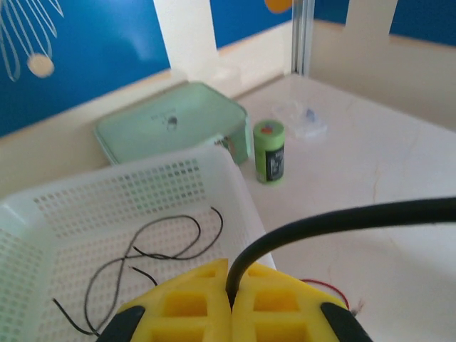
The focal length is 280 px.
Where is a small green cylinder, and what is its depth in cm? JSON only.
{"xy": [268, 131], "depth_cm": 43.8}
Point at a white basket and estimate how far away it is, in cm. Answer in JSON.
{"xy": [64, 227], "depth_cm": 43.8}
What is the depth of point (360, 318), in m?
0.33
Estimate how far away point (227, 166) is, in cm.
39.6
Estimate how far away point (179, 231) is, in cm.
44.0
